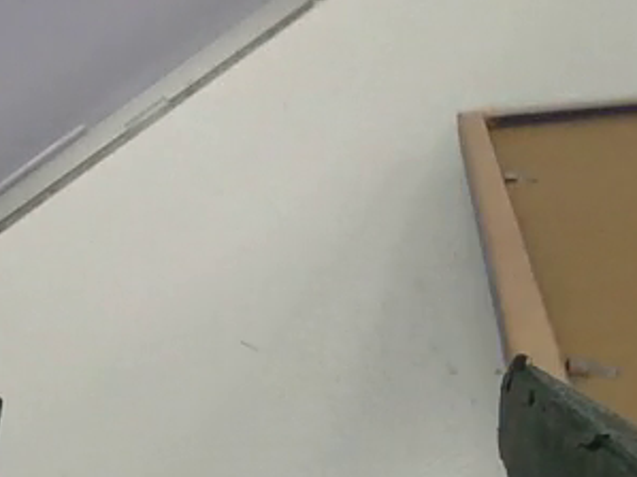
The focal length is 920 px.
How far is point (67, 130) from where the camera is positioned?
0.70 m

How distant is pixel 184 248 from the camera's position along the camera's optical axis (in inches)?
25.31

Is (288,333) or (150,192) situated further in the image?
(150,192)

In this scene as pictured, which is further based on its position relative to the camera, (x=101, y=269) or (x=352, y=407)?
(x=101, y=269)

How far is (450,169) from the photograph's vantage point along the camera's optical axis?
62.0 cm

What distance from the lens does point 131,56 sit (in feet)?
2.25

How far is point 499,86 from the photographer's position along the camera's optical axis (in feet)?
2.08

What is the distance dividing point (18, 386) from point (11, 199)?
151mm

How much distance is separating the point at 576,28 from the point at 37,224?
0.41 metres

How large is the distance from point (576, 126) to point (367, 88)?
0.566 ft

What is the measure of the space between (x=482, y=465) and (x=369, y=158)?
0.22 m

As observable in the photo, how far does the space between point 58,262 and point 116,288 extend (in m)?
0.05

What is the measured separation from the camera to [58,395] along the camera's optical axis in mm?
621

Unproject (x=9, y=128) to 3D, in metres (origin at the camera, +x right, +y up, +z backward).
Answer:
(-0.227, 0.080, -0.669)

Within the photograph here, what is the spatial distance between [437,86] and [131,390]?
0.969 ft

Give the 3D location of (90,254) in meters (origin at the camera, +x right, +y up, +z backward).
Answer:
(-0.165, -0.012, -0.658)

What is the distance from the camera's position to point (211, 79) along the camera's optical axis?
0.69 meters

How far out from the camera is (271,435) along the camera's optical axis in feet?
1.89

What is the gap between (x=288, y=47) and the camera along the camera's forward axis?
0.69 m

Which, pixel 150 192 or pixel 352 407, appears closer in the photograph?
pixel 352 407

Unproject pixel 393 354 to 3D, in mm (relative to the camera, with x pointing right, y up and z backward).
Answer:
(46, -73, -581)
